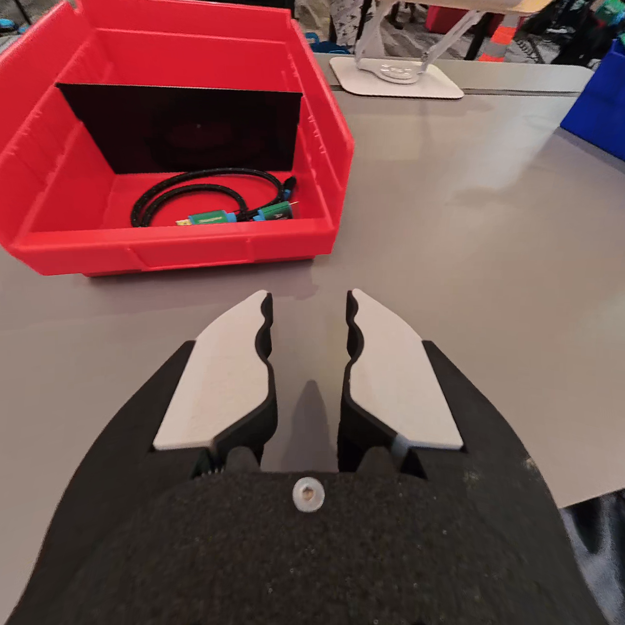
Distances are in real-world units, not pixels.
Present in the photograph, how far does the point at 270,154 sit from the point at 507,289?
0.271 meters

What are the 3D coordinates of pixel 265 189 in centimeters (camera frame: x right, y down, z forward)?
(-5.0, -13.2, 28.0)

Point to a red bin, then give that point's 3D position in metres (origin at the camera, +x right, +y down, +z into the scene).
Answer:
(175, 243), at (-0.089, -0.045, 0.171)

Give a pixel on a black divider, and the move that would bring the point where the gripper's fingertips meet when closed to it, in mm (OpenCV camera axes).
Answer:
(182, 128), offset (-120, -162, 103)

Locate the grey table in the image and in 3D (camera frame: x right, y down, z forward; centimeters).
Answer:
[456, 236], at (15.1, -7.9, 27.5)

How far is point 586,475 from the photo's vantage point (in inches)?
6.55

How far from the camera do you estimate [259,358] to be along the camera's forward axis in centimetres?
8.5

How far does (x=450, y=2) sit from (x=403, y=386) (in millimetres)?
537

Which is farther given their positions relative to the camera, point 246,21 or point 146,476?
point 246,21

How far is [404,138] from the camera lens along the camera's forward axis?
37.5cm

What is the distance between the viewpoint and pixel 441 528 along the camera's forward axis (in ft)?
0.147

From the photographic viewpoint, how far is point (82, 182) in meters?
0.219

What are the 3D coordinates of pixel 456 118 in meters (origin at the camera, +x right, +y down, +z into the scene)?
(0.236, -0.318, 0.428)

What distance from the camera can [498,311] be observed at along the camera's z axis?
22.9 centimetres

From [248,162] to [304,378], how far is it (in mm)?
239

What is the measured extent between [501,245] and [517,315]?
0.290 ft

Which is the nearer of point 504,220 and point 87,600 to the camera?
point 87,600

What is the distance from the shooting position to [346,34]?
6.025 ft

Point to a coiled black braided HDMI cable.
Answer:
[189,196]

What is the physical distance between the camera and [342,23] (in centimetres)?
180.1

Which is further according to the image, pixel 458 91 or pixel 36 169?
pixel 458 91
